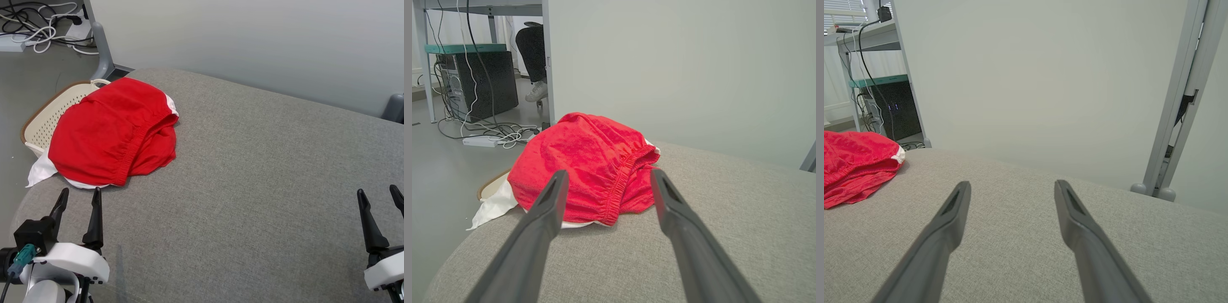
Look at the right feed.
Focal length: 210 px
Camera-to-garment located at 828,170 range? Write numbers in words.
Thirty-four centimetres
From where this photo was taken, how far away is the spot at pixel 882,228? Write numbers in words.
Twenty-seven centimetres
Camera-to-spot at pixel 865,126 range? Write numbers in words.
One hundred fifty-six centimetres
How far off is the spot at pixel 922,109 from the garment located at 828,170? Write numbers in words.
Seventy-one centimetres
